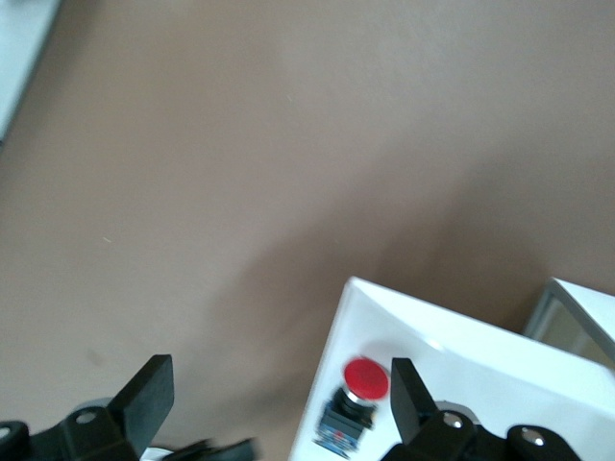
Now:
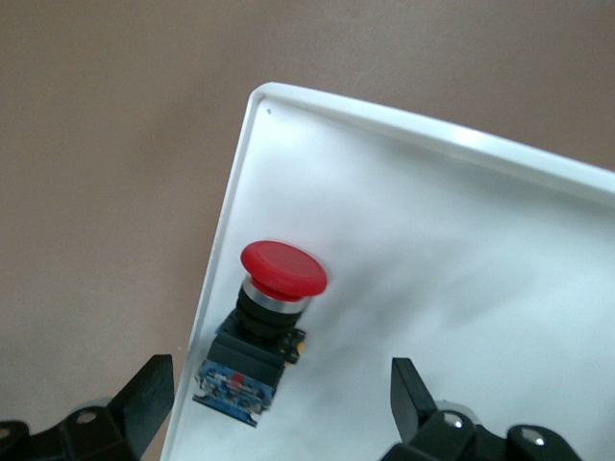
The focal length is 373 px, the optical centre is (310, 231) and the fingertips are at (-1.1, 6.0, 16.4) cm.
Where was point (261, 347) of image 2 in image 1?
[351, 419]
